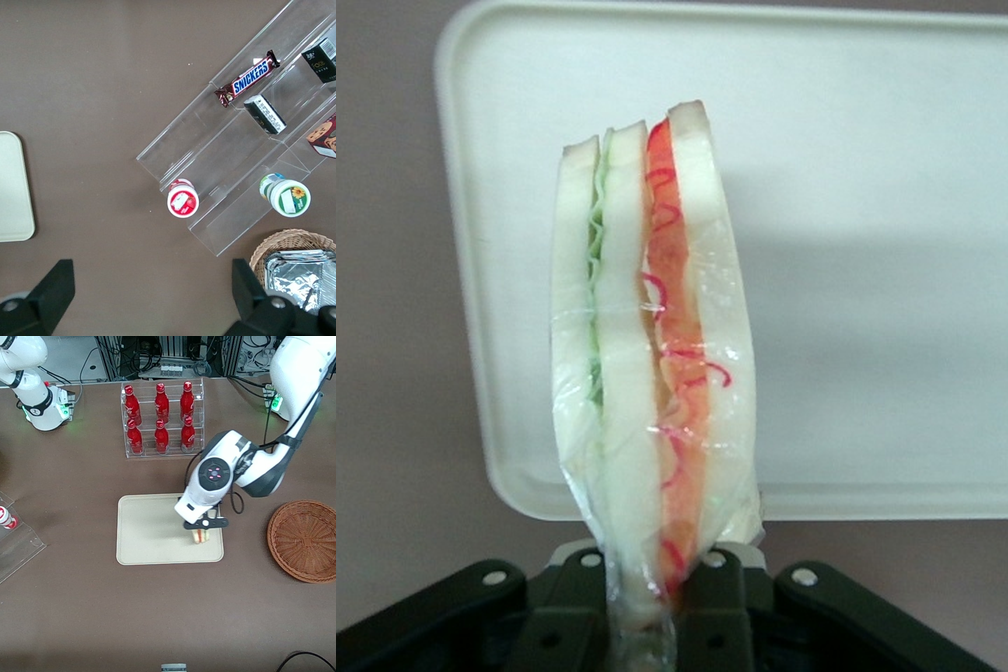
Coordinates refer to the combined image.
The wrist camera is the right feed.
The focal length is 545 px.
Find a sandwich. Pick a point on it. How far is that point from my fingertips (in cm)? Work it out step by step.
Where the fingertips would meet: pixel (669, 517), depth ≈ 16.3 cm
Sandwich: pixel (643, 352), depth ≈ 14.0 cm
Ahead = object depth - fingertip depth = 14.0 - 16.3 = -2.3 cm
Right of the fingertips ≈ -0.5 cm
Down from the fingertips ≈ -5.0 cm
Distance = sqrt(ahead^2 + right^2 + down^2) = sqrt((-2.3)^2 + (-0.5)^2 + (-5.0)^2) = 5.5 cm
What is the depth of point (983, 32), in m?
0.243
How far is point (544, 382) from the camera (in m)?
0.297
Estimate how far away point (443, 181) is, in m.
0.260
